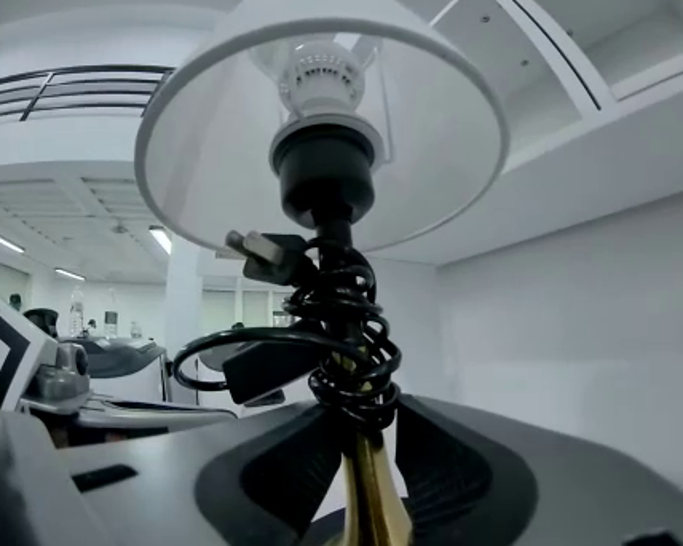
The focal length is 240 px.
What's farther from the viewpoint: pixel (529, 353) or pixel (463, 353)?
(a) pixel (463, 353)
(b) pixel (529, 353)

(a)

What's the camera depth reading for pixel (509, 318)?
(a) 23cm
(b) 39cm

(b)

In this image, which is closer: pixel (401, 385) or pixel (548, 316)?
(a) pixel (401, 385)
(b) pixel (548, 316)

(b)

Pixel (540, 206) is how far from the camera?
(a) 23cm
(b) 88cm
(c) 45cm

(a)

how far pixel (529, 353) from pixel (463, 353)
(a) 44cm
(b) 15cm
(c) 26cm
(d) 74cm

(b)

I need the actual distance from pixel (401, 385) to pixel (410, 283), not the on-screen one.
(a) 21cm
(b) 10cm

(a)

